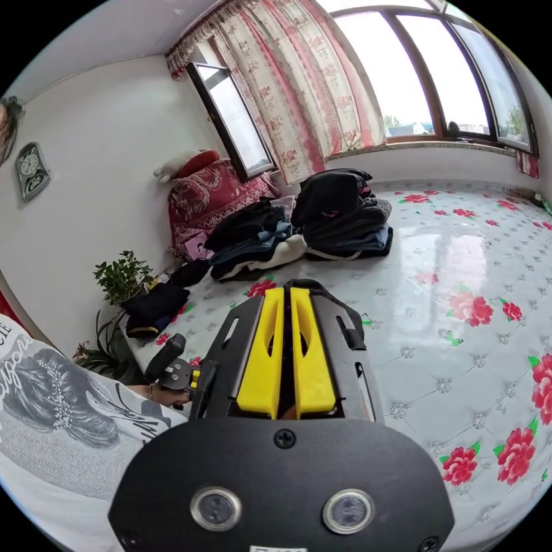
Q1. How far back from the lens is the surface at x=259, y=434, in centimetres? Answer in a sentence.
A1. Measured from the camera, the surface at x=259, y=434 is 4.2 centimetres away.

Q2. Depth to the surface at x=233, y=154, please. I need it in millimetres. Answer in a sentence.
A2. The depth of the surface at x=233, y=154 is 1901 millimetres.

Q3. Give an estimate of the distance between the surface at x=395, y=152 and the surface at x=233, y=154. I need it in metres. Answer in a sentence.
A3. Measured point to point, the surface at x=395, y=152 and the surface at x=233, y=154 are 1.726 metres apart.

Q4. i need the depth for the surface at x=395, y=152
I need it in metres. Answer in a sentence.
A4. The distance between the lens and the surface at x=395, y=152 is 1.461 metres.

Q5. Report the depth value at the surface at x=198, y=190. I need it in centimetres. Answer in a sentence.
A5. The estimated depth of the surface at x=198, y=190 from the camera is 167.7 centimetres.

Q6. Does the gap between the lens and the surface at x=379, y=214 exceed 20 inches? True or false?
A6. true

